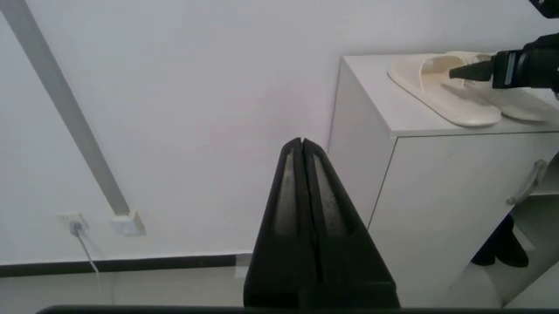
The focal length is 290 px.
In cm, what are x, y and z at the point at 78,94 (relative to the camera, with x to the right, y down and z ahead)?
(-40.4, -13.3, 57.6)

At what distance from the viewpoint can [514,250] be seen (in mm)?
677

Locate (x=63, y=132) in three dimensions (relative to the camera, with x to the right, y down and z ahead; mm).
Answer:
(-473, -63, 627)

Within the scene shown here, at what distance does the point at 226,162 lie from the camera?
0.715 meters

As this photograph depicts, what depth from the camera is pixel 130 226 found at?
818 millimetres

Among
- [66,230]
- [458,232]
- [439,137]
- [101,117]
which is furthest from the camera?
[66,230]

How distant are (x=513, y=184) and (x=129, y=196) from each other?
0.827m

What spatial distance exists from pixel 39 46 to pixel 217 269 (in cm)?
79.5

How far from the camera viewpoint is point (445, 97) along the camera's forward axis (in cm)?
39.9

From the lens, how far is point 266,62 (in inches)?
22.03

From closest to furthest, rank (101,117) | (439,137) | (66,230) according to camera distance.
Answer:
(439,137) → (101,117) → (66,230)

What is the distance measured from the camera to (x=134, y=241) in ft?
2.953

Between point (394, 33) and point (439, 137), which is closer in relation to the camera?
point (439, 137)

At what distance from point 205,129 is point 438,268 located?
57.9 centimetres

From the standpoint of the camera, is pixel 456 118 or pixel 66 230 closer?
pixel 456 118

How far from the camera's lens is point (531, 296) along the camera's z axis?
71.3 centimetres

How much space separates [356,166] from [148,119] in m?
0.448

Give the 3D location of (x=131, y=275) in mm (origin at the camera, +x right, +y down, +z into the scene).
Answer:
(-510, 399, 990)

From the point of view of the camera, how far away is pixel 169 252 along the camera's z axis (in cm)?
94.8

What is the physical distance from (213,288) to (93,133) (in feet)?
2.038

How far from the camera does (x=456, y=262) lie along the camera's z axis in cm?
58.2

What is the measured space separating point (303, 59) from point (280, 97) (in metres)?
0.091

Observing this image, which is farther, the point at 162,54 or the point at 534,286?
the point at 534,286
